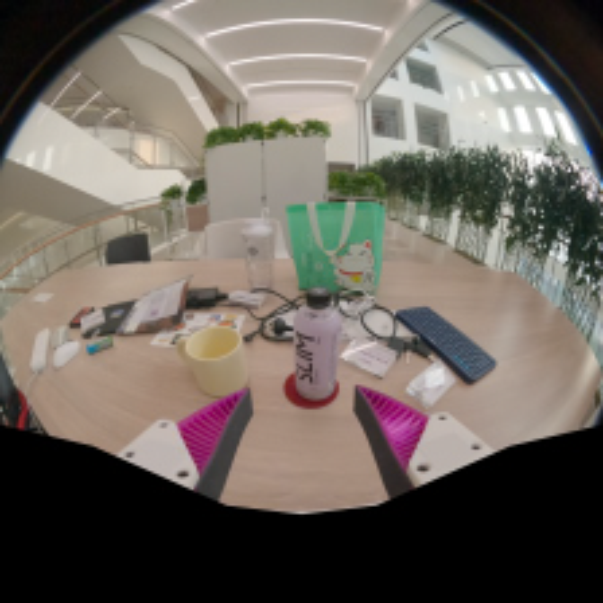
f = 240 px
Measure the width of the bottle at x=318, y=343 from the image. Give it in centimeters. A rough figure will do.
roughly 5 cm

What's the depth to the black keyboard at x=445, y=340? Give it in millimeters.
roughly 450 mm

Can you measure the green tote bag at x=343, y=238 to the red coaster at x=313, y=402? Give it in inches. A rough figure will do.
roughly 17 in

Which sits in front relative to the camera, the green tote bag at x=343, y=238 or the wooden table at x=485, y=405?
the wooden table

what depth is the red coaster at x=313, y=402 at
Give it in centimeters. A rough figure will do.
roughly 34 cm

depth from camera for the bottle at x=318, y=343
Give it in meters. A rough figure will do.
roughly 0.30 m

